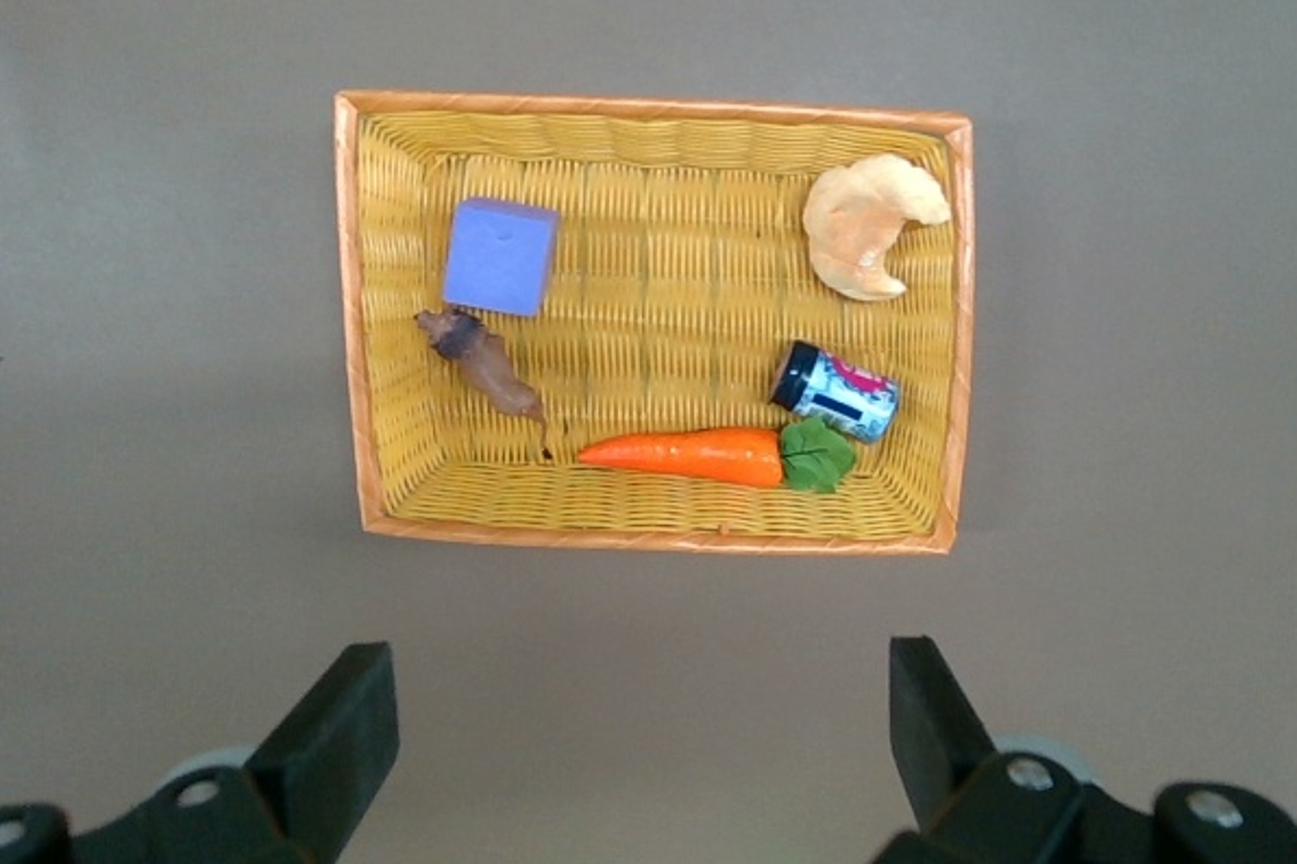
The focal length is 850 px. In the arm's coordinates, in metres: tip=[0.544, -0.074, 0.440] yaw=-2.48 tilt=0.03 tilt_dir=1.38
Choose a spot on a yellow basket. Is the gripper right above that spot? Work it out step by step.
Yellow basket: at (656, 233)
Spot straight below the gripper: (692, 347)
Error right in the image ≈ -0.024 m
Error up in the image ≈ 0.080 m
Image right, in the arm's axes = (cos(yaw), sin(yaw)) = (cos(-2.48), sin(-2.48)) = (-0.789, -0.614)
Image up, in the arm's axes = (-sin(yaw), cos(yaw)) = (0.614, -0.789)
Move = error right × image right + error up × image up = -0.024 × (-0.789, -0.614) + 0.080 × (0.614, -0.789) = (0.068, -0.048) m
Goal = tip + move = (0.544, -0.074) + (0.068, -0.048) = (0.612, -0.122) m
Distance to move = √(0.068² + (-0.048)²) = 0.083 m
Lined up (within 0.02 m)? 0.083 ≥ 0.02, so no
